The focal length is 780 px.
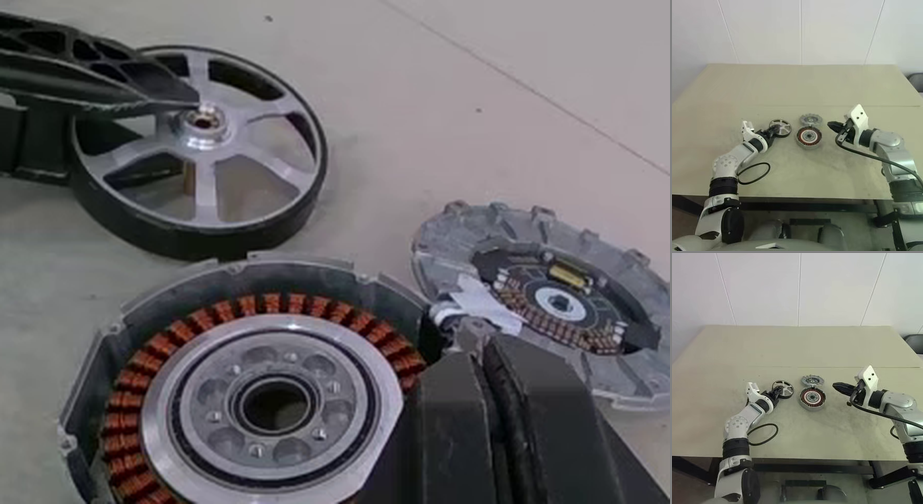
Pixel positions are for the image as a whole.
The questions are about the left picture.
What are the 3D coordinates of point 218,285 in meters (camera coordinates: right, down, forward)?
(-0.030, 0.009, 0.206)

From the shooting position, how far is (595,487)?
0.063 m

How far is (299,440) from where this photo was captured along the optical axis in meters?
0.172

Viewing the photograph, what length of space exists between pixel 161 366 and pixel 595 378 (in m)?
0.104

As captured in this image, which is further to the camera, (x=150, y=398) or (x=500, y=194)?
(x=500, y=194)

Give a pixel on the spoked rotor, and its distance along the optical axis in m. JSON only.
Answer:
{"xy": [200, 173], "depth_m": 0.254}

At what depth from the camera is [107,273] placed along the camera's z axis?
242mm

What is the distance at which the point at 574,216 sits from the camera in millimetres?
267

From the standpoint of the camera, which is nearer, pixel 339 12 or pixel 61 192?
pixel 61 192

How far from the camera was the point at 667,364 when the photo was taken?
0.196 meters

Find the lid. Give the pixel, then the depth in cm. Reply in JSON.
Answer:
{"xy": [564, 301], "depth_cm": 21.4}

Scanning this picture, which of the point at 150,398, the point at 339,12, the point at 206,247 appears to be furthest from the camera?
the point at 339,12

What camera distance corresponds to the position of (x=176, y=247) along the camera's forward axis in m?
0.243

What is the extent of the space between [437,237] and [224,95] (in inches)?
3.89

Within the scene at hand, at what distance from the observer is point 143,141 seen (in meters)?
0.256

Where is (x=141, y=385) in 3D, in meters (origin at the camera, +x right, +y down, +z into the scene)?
(-0.044, 0.031, 0.183)

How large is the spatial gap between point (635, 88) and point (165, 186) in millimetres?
204

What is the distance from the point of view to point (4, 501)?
186 mm

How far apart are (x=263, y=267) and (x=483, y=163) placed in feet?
0.382
